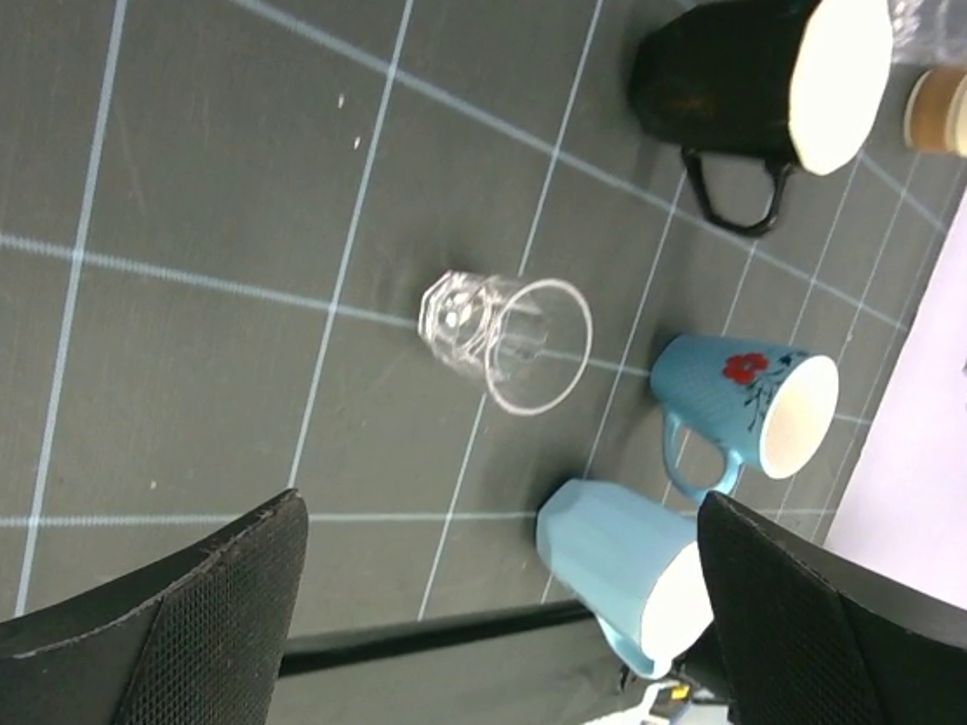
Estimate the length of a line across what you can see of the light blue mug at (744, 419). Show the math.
Real span ≈ 10.8 cm
Endpoints: (665, 419), (830, 419)
Span in the image = 830 − 665 = 165 px
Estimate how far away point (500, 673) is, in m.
0.487
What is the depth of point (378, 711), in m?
0.423
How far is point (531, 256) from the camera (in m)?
0.384
